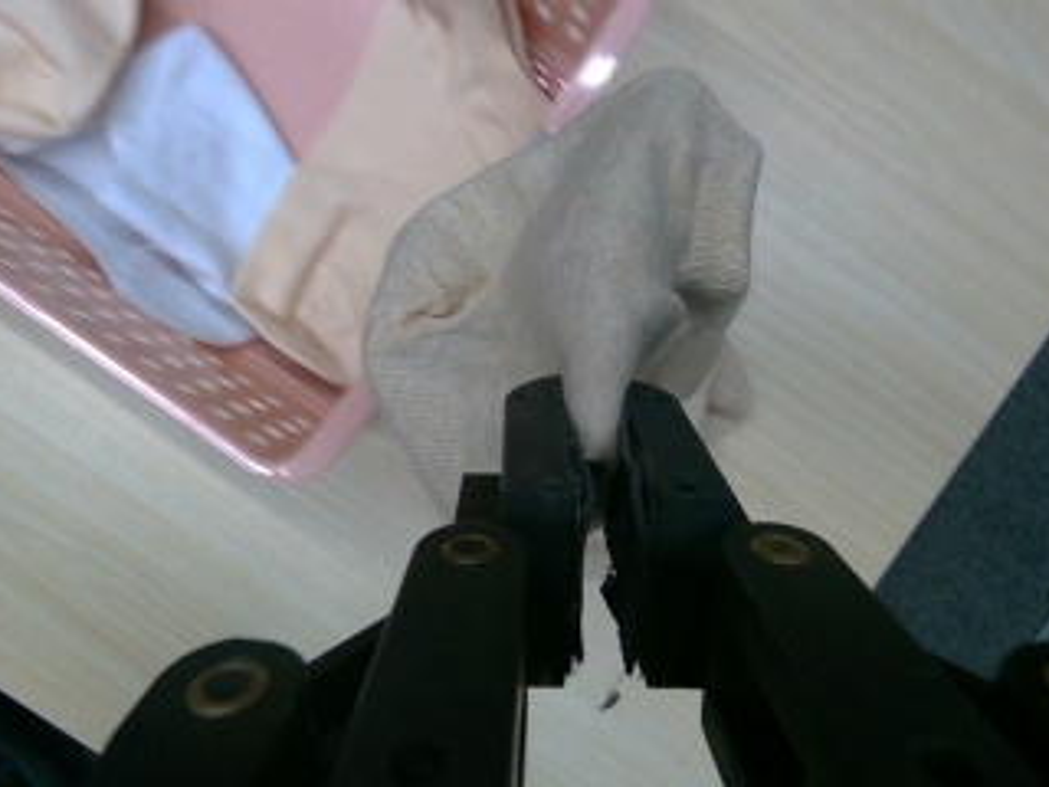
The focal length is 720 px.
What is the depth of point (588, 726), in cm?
32.5
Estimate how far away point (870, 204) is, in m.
0.318
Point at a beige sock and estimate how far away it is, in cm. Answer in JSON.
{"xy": [588, 263], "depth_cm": 11.1}
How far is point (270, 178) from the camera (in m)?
0.302
